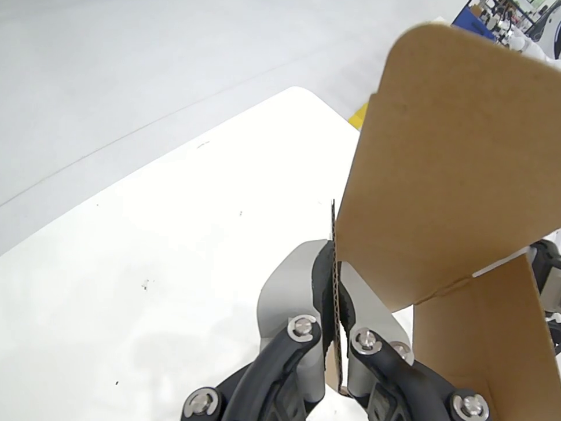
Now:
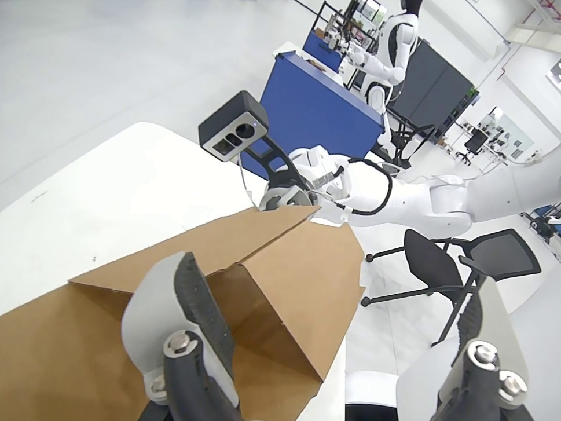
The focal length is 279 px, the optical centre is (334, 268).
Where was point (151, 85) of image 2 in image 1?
[295, 48]
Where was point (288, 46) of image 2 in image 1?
[438, 20]
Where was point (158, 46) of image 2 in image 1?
[308, 9]
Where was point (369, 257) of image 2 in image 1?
hidden
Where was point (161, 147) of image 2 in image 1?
[309, 115]
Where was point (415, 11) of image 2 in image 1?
out of view
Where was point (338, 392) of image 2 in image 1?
hidden
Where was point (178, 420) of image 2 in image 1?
on the gripper
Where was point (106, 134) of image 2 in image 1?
[249, 91]
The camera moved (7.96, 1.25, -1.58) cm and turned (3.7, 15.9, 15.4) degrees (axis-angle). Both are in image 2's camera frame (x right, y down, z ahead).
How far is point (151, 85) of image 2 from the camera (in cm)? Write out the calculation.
In image 1: (295, 48)
Lens distortion: too large to triangulate
Depth ≈ 200.3 cm
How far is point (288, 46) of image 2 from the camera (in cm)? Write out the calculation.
In image 1: (438, 20)
Lens distortion: too large to triangulate
Depth ≈ 213.7 cm
